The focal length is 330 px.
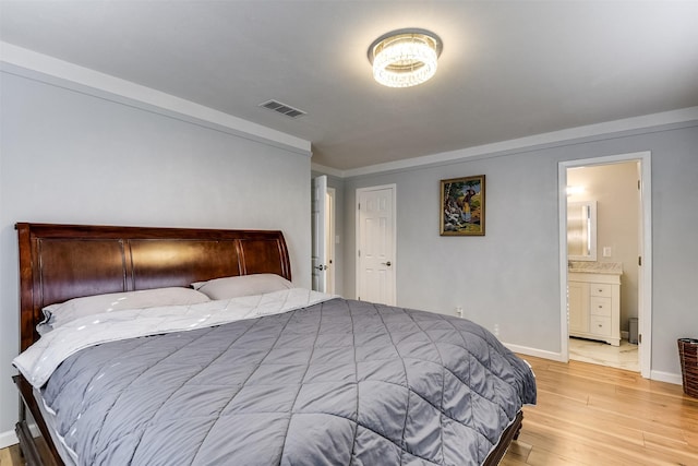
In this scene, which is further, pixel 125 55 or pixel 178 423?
pixel 125 55

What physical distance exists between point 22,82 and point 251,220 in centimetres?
188

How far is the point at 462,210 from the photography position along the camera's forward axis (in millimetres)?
4312

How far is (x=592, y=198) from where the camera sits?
4734 millimetres

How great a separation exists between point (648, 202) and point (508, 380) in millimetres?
2566

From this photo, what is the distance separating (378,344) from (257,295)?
1.37m

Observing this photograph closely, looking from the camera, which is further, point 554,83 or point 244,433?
point 554,83

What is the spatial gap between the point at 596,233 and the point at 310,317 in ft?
14.9

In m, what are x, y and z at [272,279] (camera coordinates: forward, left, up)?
(2.96, 0.68, -0.42)

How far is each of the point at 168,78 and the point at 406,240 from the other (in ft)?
11.4

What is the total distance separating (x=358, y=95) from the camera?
2.73 metres

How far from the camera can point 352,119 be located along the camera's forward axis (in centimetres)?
327

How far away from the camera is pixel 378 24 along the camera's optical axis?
1.82 metres

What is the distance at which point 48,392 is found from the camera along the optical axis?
145 centimetres

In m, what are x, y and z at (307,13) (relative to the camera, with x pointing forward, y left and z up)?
(1.75, 0.22, 1.15)

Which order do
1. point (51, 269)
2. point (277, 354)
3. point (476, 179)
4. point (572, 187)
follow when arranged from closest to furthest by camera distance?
point (277, 354) → point (51, 269) → point (476, 179) → point (572, 187)

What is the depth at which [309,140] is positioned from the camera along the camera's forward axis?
155 inches

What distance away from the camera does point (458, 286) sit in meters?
4.35

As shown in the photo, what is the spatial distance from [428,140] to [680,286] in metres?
2.75

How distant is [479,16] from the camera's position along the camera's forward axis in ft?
5.78

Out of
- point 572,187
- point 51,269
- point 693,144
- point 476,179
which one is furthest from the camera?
point 572,187

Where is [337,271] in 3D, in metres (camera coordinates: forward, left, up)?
(5.51, 0.19, -0.63)

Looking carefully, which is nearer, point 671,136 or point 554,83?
point 554,83
